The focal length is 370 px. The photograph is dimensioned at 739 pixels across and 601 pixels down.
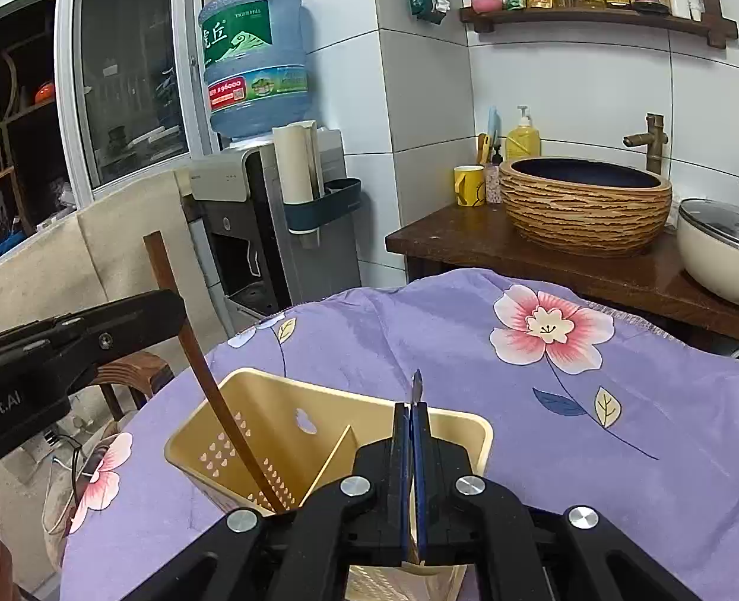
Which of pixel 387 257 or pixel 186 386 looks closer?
pixel 186 386

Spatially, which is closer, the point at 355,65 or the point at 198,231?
the point at 355,65

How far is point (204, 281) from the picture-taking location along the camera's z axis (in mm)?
1020

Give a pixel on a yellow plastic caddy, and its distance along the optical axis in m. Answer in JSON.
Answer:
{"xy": [265, 405], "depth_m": 0.201}

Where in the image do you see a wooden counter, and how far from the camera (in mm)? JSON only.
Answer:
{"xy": [526, 244], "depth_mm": 676}

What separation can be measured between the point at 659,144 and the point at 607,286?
0.458 meters

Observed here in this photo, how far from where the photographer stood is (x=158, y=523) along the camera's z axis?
0.840 feet

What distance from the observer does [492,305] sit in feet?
1.527

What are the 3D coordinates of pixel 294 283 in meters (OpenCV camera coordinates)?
(-0.181, -0.042, 0.871)

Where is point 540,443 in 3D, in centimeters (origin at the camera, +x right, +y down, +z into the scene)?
(15.1, 12.8, 28.3)

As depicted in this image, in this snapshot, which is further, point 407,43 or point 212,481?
point 407,43

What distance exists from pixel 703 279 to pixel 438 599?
615mm

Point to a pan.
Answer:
(734,250)

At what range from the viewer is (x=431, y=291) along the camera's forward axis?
1.687ft

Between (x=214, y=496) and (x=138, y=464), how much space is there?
277 millimetres

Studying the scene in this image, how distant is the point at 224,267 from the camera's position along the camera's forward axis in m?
0.995

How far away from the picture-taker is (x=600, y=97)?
0.708m

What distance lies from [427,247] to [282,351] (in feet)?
1.345

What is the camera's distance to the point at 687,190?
2.114ft

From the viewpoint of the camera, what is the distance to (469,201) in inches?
37.37

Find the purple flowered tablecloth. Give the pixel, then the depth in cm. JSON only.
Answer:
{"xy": [615, 470], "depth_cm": 23.2}

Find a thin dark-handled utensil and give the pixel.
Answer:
(418,387)
